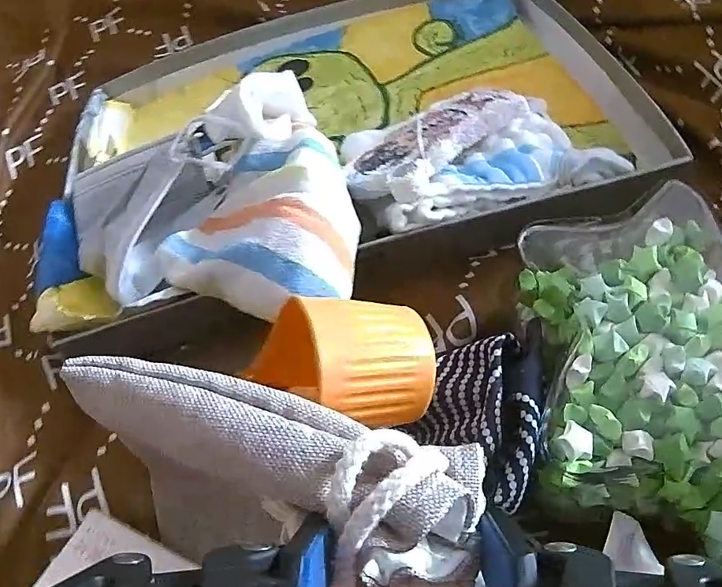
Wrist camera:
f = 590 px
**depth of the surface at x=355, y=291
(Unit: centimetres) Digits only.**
28.1

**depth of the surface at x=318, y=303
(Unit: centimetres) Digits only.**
18.4

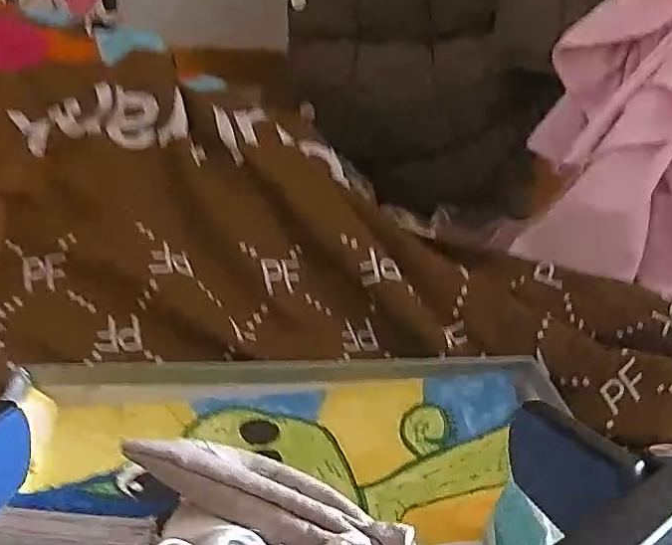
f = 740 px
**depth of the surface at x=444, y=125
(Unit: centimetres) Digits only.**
74.2

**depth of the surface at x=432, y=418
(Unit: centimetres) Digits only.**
49.2

